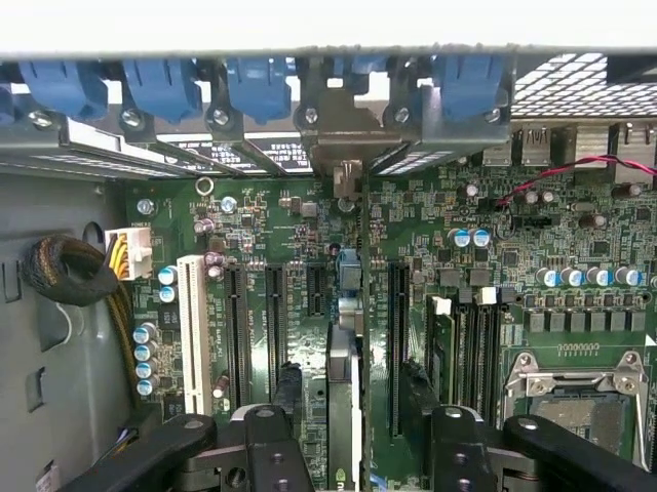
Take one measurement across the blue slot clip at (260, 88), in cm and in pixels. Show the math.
Physical size ≈ 1.2 cm
Edge pixels: (229, 91), (290, 87)
Size in the image = sqrt((290 - 229)^2 + (91 - 87)^2) = 61 px
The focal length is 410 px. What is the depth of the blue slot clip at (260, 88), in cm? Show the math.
Depth = focal length * physical size / size in the image = 410 * 1.2 / 61 = 8.1 cm
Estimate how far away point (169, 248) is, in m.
0.202
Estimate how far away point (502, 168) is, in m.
0.198
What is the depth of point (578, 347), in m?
0.208
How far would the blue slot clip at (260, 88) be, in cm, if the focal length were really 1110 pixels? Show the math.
Depth = focal length * physical size / size in the image = 1110 * 1.2 / 61 = 21.8 cm
